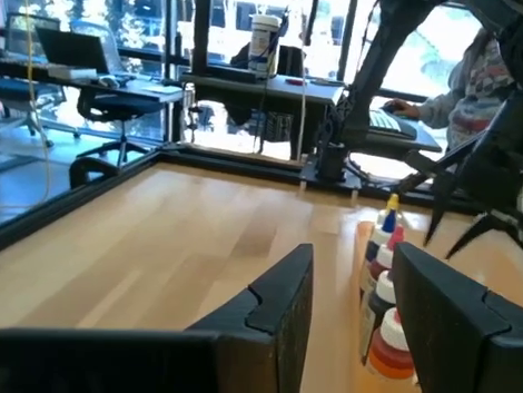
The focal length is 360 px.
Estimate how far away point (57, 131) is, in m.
3.490
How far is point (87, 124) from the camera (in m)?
3.376
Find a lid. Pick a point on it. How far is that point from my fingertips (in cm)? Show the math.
Where the fingertips would meet: at (344, 259), depth ≈ 11.0 cm
Lid: at (392, 331), depth ≈ 24.6 cm
Forward = object depth - fingertip depth = 24.6 - 11.0 = 13.6 cm
Right of the fingertips ≈ 4.6 cm
Down from the fingertips ≈ 7.3 cm
Straight-line distance = √(forward² + right² + down²) = √(13.6² + 4.6² + 7.3²) = 16.1 cm
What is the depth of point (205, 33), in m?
1.040
